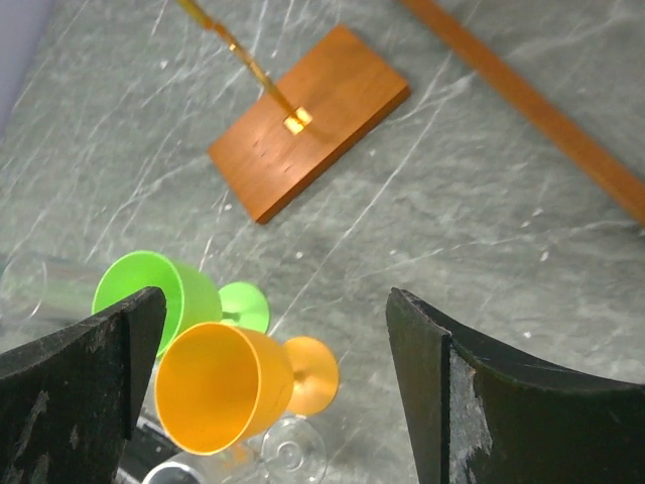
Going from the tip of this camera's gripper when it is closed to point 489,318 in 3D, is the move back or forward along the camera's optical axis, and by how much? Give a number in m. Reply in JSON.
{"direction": "forward", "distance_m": 0.237}

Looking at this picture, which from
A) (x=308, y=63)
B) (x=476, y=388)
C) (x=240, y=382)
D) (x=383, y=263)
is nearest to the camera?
(x=476, y=388)

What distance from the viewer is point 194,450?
10.80 inches

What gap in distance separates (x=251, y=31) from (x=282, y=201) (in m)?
0.250

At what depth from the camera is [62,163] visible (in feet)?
2.083

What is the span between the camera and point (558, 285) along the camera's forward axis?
0.373 m

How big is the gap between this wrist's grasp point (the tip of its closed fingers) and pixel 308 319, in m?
0.300

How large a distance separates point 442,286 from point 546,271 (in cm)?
8.5

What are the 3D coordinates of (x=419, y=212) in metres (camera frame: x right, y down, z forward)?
(0.092, -0.029, 0.428)

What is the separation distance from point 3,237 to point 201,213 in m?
0.378

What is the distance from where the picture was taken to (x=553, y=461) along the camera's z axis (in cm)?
6.0

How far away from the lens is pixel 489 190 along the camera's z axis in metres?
0.409

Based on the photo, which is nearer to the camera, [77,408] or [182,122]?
[77,408]

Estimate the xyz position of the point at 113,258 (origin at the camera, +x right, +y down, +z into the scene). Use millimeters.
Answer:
(-275, 22, 556)

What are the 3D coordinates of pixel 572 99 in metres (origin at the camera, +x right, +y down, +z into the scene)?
(0.221, -0.127, 0.400)

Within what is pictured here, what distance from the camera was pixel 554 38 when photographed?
1.371 ft

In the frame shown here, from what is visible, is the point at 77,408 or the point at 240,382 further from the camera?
the point at 240,382

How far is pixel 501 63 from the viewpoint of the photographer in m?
0.412

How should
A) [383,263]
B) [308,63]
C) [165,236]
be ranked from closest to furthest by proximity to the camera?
[383,263], [308,63], [165,236]

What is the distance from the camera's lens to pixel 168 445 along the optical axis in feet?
1.524

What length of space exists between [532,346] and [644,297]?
0.088 metres

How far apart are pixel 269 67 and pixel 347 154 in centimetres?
16.6

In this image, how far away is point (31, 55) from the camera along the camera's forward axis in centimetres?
73.4

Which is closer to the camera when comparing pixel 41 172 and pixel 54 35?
pixel 41 172

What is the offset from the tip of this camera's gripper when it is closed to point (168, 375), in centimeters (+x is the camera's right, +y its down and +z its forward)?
(-9.1, 7.5, 14.9)

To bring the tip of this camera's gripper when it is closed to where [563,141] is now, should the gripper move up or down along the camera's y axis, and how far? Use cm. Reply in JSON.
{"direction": "up", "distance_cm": 10.3}

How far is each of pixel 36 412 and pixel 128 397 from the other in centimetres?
4.3
